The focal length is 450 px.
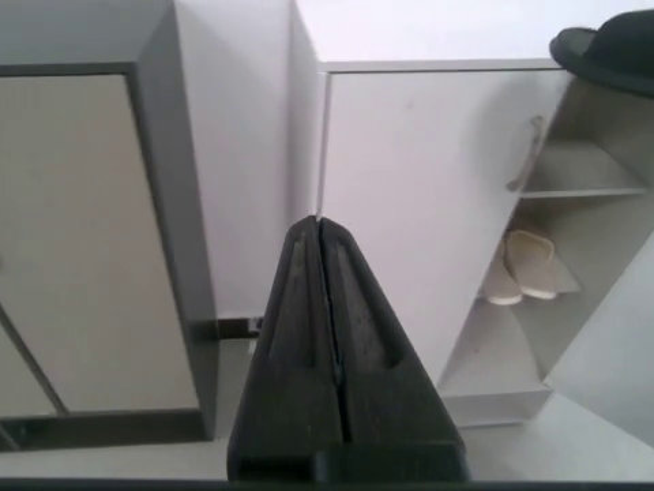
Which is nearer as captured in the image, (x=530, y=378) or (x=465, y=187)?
(x=465, y=187)

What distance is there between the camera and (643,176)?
65.2 centimetres

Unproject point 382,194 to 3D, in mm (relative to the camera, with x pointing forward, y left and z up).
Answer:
(502, -59, 56)

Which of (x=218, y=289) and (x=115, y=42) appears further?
(x=218, y=289)

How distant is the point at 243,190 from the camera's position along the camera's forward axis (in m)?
0.779

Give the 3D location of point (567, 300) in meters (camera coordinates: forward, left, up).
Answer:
(0.800, -0.406, -0.095)

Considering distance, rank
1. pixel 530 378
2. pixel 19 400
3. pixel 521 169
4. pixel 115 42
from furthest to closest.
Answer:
1. pixel 530 378
2. pixel 19 400
3. pixel 521 169
4. pixel 115 42

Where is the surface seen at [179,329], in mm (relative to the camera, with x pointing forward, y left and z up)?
(609, 210, -119)

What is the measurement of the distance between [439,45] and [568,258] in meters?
0.513

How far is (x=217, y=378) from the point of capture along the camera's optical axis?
0.921 metres

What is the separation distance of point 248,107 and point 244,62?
0.068m

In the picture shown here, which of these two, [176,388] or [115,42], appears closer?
[115,42]

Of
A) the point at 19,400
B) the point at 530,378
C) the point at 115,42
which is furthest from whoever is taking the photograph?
the point at 530,378

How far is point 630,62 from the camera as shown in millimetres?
359

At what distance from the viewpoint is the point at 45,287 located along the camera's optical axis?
52.0 cm

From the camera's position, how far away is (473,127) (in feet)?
1.528

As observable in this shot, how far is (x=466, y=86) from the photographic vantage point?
1.428ft

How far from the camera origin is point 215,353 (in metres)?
0.917

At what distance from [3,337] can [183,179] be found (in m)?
0.330

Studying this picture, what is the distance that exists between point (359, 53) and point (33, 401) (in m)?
0.712

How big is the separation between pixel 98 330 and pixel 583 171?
2.361ft

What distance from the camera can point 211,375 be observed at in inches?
33.69

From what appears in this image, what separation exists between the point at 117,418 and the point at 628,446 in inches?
39.33
